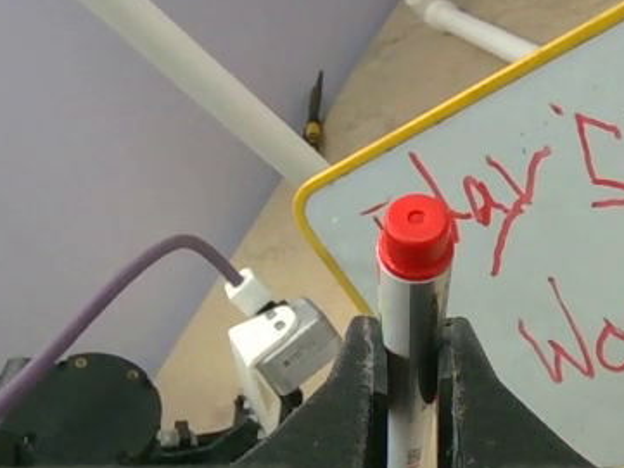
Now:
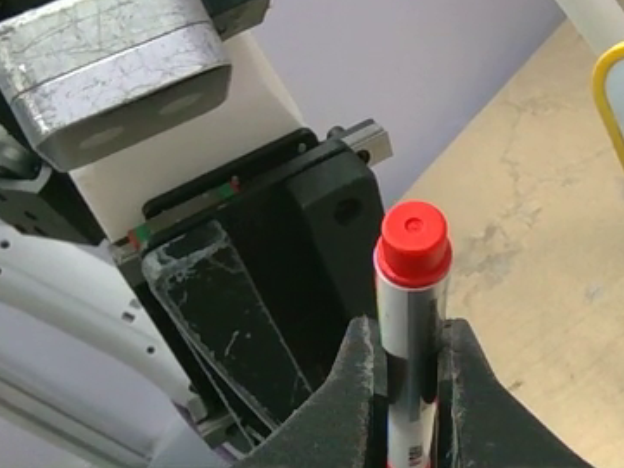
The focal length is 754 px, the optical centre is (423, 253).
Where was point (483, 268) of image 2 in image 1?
hidden
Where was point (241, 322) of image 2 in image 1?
out of view
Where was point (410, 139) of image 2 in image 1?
[160, 307]
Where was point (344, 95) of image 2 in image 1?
[82, 277]
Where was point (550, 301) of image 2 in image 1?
hidden
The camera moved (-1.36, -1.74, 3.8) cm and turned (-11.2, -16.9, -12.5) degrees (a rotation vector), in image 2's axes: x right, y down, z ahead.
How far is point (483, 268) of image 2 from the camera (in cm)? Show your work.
Match in image 1: hidden, so can't triangulate
Estimated depth ≈ 64.3 cm
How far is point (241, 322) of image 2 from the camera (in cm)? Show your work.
Match in image 1: out of view, so can't triangulate
Estimated depth ≈ 18.8 cm
